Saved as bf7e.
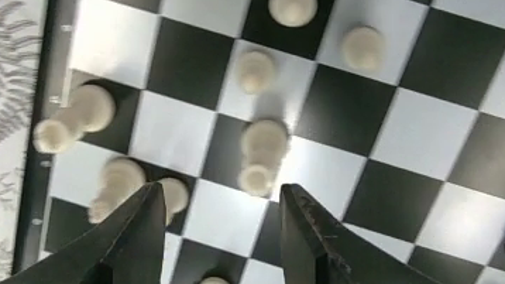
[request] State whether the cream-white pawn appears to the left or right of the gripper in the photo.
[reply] left
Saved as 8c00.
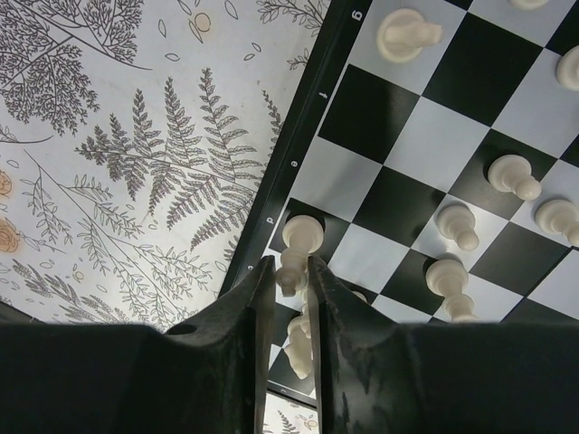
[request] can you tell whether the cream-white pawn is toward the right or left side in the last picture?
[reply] right
